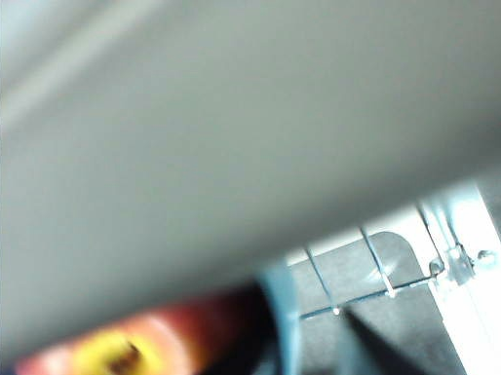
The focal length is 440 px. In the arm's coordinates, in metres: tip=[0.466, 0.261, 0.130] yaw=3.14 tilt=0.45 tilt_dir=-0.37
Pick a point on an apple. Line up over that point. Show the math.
Apple: at (111, 358)
Going straight down, the gripper lands at: (396, 243)
Error right in the image ≈ -0.024 m
Error up in the image ≈ 0.006 m, after correcting for the viewing angle (in raw pixels, the point is below the landing spot)
Image right, in the arm's axes = (cos(yaw), sin(yaw)) = (cos(3.14), sin(3.14)) = (-1.000, 0.002)
Image up, in the arm's axes = (-sin(yaw), cos(yaw)) = (-0.002, -1.000)
Move = error right * image right + error up * image up = -0.024 * (-1.000, 0.002) + 0.006 * (-0.002, -1.000) = (0.024, -0.006) m
New position = tip + move = (0.466, 0.261) + (0.024, -0.006) = (0.490, 0.255) m
Distance to move = sqrt(0.024^2 + (-0.006)^2) = 0.025 m
Lined up already (within 0.02 m)? 0.025 >= 0.02, so no
